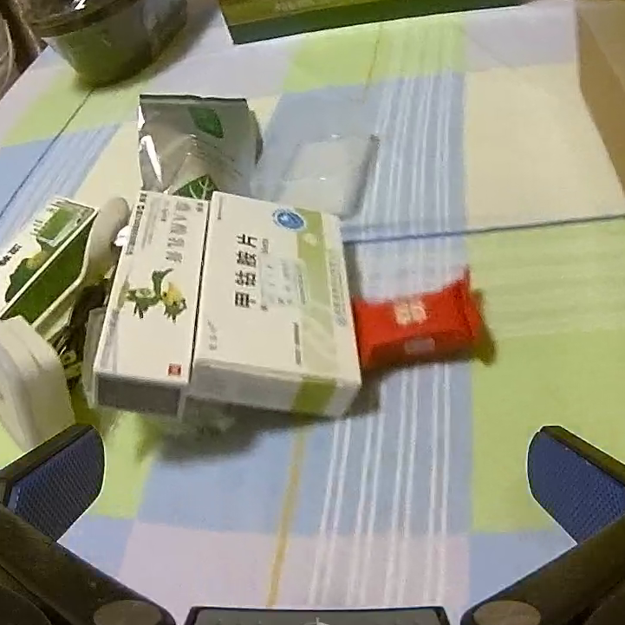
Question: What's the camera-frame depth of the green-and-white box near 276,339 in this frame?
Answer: It's about 27.7 centimetres away.

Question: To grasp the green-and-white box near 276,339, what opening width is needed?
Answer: 6.9 centimetres or so.

